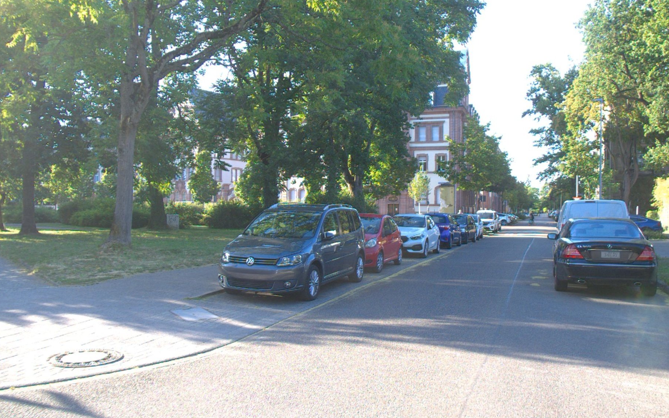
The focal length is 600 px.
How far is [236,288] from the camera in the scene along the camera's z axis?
34.3 ft

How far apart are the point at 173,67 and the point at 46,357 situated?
1273 cm

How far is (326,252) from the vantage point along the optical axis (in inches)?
434

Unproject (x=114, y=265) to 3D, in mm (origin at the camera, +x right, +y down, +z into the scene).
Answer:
(-5315, 1290, 14455)

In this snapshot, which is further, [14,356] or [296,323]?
[296,323]

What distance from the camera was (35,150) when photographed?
82.7ft

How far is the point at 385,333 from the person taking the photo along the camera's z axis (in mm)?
7740

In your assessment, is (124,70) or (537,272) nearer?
(537,272)

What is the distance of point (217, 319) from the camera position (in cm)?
880

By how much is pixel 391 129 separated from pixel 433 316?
21.5 metres

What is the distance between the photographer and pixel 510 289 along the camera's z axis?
1186 centimetres

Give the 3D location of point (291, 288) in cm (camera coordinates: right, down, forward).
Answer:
(-72, 129, 1018)

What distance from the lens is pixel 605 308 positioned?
963 centimetres

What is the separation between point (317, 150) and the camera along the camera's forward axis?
29.7 m

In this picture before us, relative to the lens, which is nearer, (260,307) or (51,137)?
(260,307)

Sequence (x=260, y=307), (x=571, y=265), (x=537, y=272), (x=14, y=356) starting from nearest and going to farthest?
(x=14, y=356), (x=260, y=307), (x=571, y=265), (x=537, y=272)

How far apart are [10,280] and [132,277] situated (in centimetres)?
278

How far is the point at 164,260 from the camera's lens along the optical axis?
15.6 meters

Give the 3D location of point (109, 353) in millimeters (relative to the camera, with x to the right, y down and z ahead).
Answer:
(-2584, 1583, 6870)

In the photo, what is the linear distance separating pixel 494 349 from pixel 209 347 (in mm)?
3348

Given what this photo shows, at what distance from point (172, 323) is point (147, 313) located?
0.83 metres

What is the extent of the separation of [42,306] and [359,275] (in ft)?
20.6

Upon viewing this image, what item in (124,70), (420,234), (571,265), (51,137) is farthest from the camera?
(51,137)
